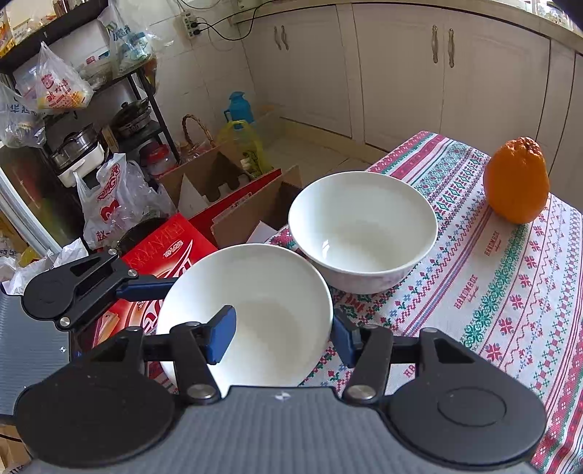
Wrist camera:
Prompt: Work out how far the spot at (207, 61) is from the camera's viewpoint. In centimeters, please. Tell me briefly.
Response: Somewhere near 126.1cm.

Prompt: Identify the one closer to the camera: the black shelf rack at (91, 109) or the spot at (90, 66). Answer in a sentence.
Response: It's the spot at (90, 66).

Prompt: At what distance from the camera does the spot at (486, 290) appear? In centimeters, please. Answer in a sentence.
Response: Its depth is about 18.6cm.

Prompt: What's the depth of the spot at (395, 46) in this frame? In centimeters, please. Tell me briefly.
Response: About 72.3cm from the camera.

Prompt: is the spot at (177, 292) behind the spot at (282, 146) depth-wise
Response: Nope.

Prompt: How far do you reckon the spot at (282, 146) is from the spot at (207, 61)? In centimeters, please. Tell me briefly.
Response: 70.5cm

